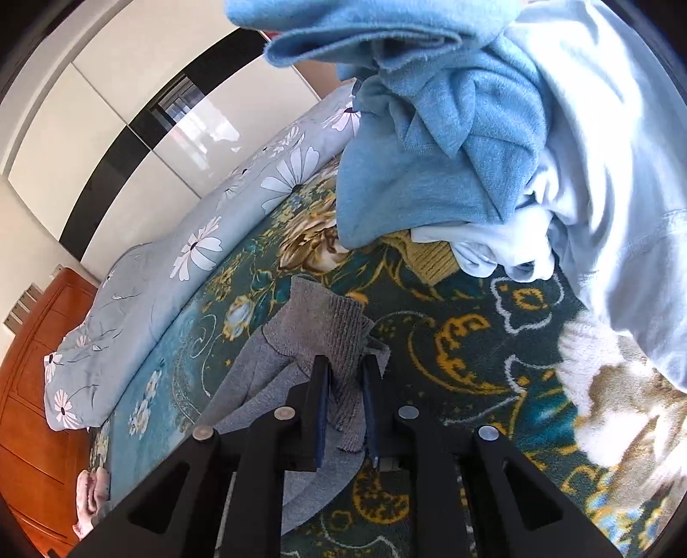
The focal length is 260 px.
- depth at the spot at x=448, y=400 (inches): 5
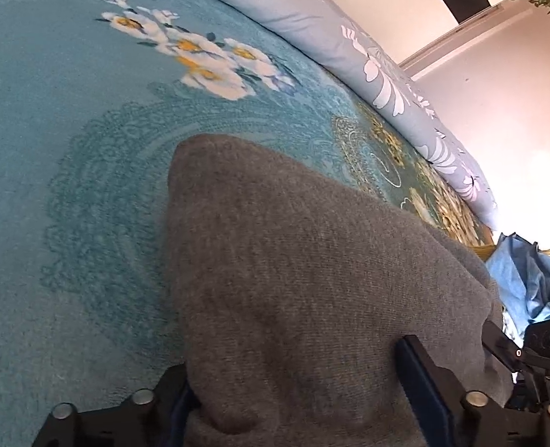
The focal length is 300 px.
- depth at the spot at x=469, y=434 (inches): 2
